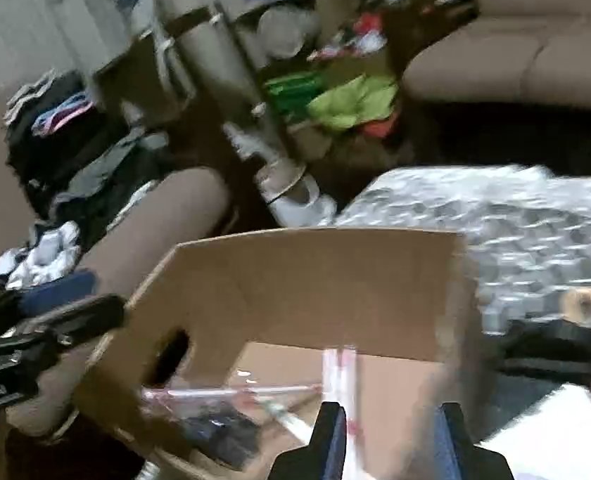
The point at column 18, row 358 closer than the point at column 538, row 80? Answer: Yep.
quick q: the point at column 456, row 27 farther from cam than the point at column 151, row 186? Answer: Yep.
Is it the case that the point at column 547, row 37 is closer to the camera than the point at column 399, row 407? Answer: Nope.
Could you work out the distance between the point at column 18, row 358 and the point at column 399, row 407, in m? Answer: Just about 0.292 meters.
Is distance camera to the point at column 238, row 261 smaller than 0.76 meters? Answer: Yep.
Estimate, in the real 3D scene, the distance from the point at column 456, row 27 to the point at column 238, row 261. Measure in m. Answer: They're about 1.277 meters apart.
